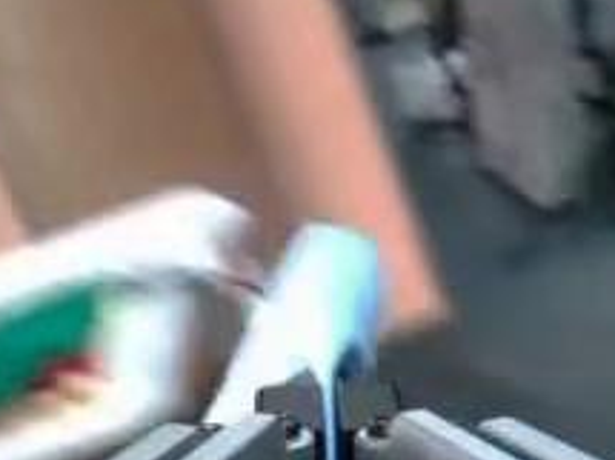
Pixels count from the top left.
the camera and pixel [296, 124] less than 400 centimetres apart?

yes

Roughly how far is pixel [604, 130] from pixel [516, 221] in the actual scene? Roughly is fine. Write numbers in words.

fifty-one centimetres

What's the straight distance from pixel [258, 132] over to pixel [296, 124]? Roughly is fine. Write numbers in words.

twenty-two centimetres

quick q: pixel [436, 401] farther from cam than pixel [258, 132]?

no

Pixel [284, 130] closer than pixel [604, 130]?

yes

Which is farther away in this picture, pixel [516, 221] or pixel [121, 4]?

pixel [516, 221]

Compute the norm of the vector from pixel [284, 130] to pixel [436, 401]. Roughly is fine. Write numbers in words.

one hundred thirty-six centimetres

